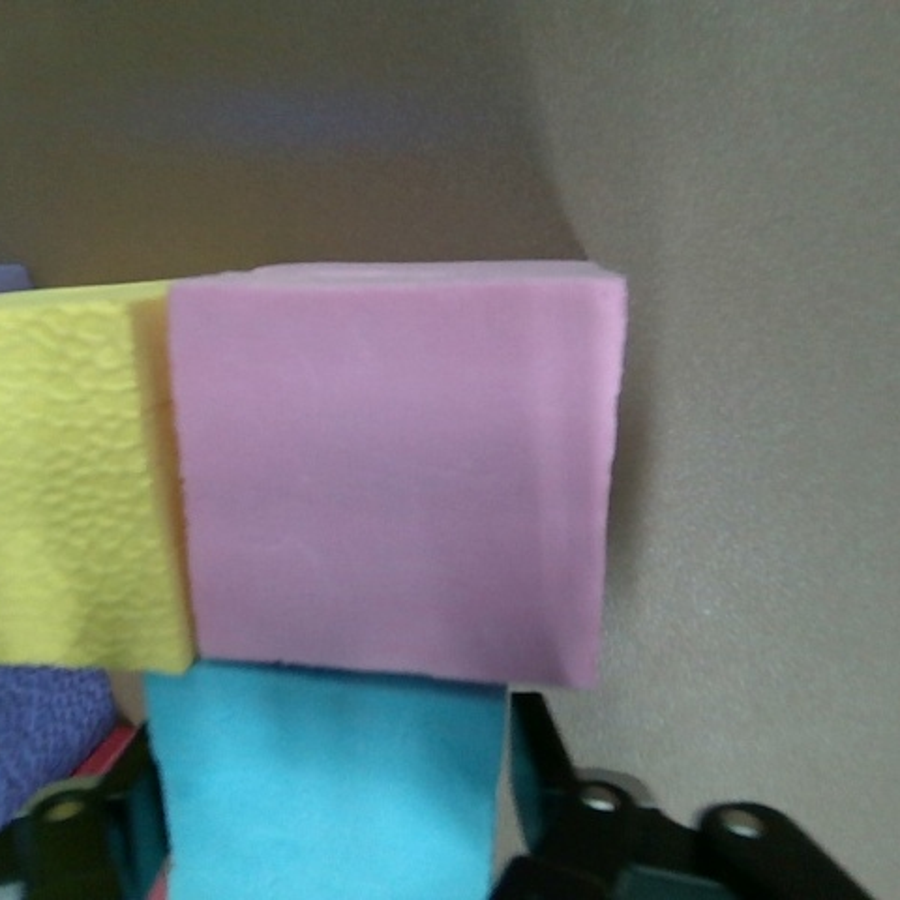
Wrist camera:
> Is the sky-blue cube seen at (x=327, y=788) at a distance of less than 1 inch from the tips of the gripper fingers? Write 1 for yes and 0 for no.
0
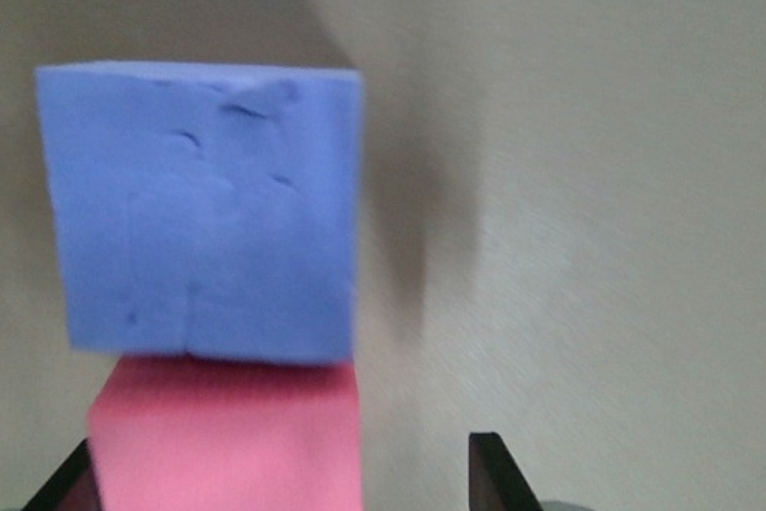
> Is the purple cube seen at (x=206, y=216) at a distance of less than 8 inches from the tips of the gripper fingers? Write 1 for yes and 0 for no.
1
